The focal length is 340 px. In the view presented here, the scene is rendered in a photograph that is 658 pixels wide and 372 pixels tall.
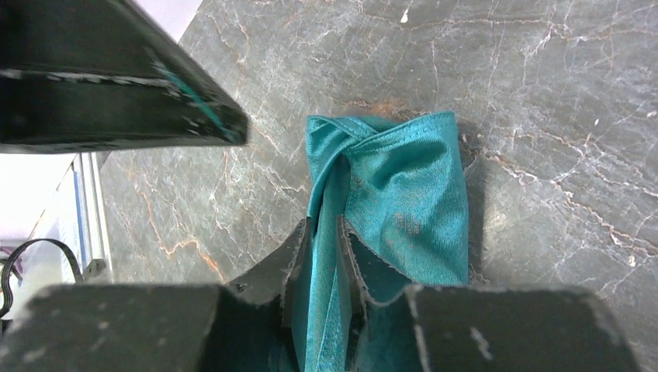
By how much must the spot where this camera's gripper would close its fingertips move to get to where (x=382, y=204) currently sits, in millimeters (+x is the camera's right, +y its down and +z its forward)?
(29, -8, 18)

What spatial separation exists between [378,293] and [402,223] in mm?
90

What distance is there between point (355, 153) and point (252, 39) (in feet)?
0.597

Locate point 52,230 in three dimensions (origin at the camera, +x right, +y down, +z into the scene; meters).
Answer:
(-0.425, 0.067, 0.514)

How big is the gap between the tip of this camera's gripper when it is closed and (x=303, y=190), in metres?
0.074

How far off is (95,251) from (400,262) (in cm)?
40.8

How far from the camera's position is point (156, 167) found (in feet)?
1.151

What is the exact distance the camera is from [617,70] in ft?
0.433

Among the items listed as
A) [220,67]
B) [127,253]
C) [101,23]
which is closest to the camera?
[101,23]

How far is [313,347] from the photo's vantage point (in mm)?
168

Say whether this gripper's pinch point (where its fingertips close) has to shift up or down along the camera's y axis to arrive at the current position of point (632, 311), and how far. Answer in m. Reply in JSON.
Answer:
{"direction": "down", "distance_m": 0.027}

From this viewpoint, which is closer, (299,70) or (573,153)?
(573,153)

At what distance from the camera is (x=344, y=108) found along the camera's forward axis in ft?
0.696

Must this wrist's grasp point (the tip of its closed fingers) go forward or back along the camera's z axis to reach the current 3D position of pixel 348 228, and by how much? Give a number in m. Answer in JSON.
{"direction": "back", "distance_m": 0.021}

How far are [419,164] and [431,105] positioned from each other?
0.146ft

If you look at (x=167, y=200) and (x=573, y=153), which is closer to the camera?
(x=573, y=153)

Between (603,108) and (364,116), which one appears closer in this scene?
(603,108)

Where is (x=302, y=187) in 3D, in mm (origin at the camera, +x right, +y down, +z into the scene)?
(-17, 0, 223)

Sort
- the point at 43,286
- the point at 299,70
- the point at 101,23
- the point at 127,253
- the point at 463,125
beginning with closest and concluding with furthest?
the point at 101,23
the point at 463,125
the point at 299,70
the point at 127,253
the point at 43,286

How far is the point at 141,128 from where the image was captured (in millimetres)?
122

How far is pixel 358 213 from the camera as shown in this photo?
0.580ft

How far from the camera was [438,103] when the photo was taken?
6.89 inches

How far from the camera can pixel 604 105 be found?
133mm

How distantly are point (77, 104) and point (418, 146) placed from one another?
0.419ft

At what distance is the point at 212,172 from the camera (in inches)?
11.31

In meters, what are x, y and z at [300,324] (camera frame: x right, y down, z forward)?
(-0.007, 0.036, 0.087)

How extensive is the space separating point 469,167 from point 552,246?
1.90 inches
